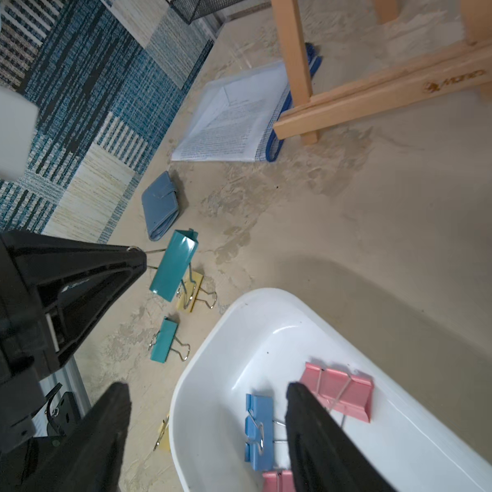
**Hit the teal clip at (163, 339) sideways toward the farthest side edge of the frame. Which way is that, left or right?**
right

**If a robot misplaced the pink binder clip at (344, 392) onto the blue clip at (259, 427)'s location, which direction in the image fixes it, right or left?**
right

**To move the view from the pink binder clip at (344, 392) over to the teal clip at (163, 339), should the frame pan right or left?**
left

